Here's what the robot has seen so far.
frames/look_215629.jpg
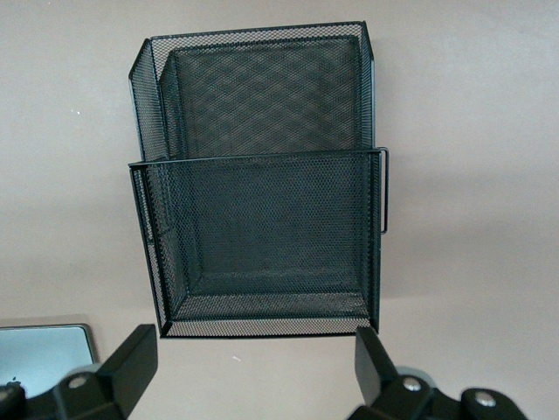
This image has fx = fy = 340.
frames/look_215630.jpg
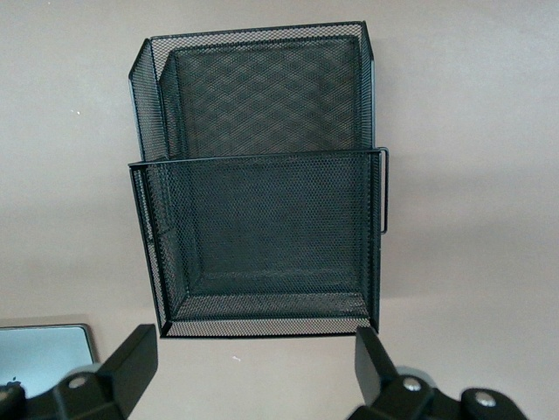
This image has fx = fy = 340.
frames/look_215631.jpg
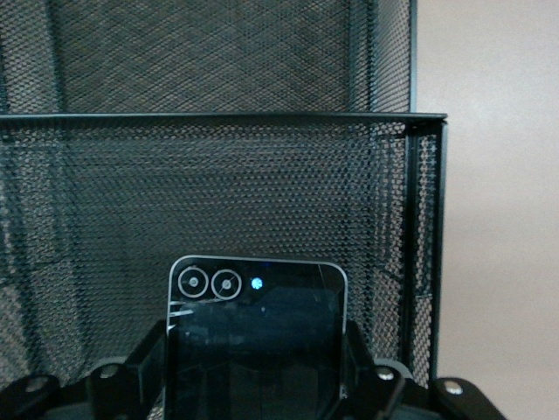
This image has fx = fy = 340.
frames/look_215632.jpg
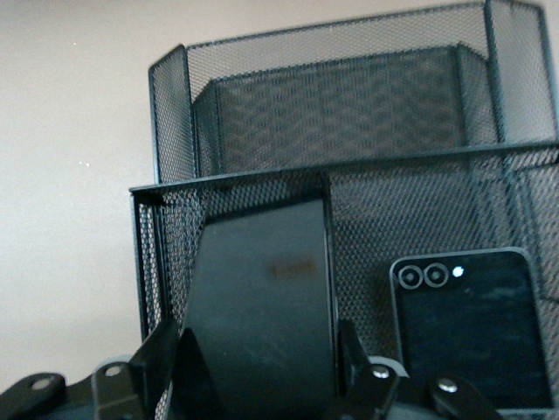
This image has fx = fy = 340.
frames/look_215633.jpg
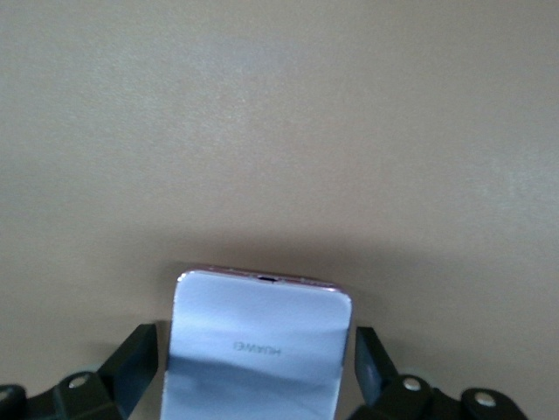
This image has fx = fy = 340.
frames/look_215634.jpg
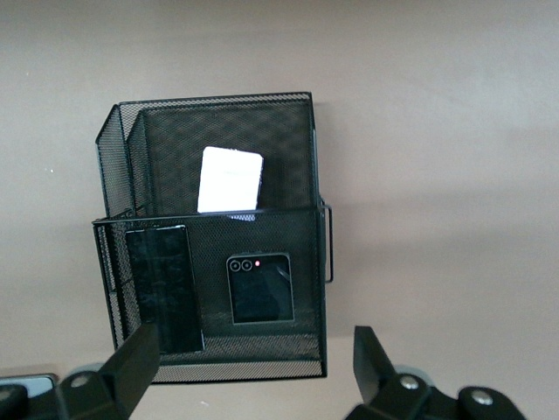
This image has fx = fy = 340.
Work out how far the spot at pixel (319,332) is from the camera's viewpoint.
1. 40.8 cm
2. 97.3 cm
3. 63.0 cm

1. 40.8 cm

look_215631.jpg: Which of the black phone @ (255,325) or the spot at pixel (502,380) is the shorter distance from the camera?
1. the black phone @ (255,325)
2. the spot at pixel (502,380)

1. the black phone @ (255,325)

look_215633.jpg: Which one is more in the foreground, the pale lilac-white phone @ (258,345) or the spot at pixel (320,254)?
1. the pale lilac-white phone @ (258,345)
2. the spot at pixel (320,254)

1. the pale lilac-white phone @ (258,345)

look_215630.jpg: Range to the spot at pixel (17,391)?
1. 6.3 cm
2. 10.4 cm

2. 10.4 cm

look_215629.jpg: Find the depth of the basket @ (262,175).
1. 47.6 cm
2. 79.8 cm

1. 47.6 cm

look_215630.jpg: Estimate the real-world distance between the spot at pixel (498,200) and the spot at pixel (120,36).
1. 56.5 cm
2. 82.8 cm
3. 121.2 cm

1. 56.5 cm

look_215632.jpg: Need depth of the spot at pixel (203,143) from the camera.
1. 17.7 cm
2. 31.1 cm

2. 31.1 cm

